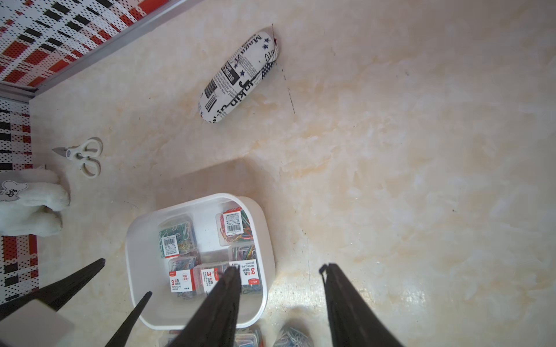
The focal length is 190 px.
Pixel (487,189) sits 0.226 metres from the camera.
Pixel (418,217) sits 0.247 metres from the camera.
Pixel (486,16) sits 0.232 metres from the camera.
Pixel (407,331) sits 0.247 metres from the camera.
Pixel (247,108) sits 0.334 metres from the camera.
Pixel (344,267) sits 0.274 metres from the camera.
